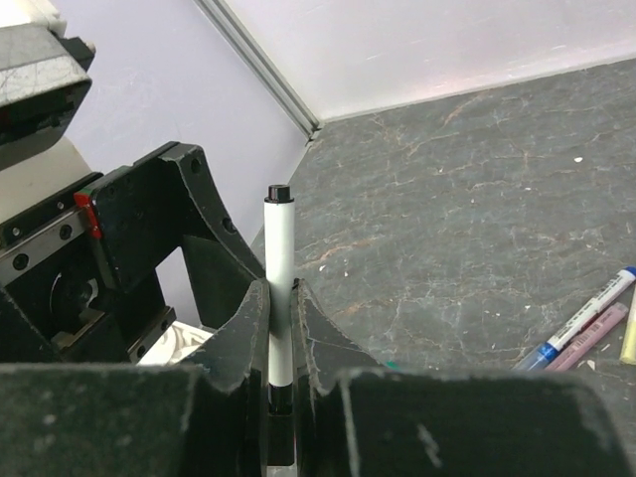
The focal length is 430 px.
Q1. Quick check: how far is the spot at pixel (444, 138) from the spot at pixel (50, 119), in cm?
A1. 55.7 centimeters

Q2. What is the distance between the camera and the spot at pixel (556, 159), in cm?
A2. 48.7 centimeters

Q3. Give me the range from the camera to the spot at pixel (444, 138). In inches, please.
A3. 24.3 inches

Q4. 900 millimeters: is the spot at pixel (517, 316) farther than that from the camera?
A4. no

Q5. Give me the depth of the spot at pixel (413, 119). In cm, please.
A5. 68.7 centimeters

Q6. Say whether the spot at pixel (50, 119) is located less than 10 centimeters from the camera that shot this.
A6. no

